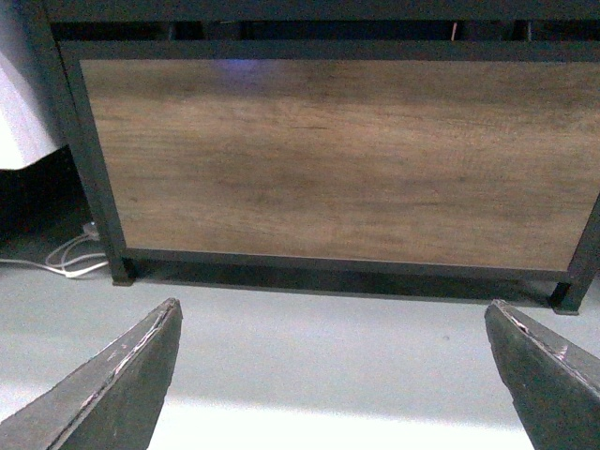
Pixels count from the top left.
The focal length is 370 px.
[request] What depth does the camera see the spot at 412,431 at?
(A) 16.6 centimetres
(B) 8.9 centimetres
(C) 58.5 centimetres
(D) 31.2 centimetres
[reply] (C) 58.5 centimetres
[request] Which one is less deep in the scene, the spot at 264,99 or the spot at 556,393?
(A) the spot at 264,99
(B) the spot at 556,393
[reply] (B) the spot at 556,393
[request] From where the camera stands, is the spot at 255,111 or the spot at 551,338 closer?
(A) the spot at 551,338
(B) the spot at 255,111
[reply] (A) the spot at 551,338
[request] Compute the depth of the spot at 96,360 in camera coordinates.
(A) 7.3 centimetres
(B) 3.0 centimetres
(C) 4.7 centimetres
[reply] (A) 7.3 centimetres
